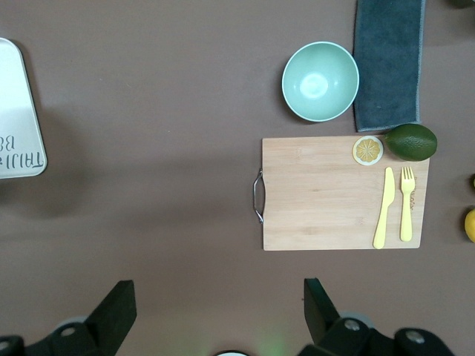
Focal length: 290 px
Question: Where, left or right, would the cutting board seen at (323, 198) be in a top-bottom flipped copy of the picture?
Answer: Right.

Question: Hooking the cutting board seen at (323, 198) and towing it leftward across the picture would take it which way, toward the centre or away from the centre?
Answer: Toward the centre.

